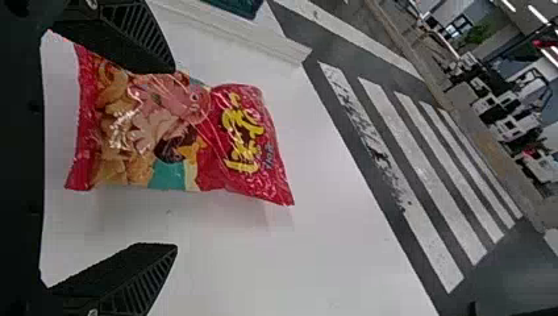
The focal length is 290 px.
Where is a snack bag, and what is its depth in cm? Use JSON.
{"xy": [175, 134], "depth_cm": 26.5}
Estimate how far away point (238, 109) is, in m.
0.330
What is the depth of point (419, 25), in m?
6.564
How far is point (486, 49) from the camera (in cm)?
1114.1
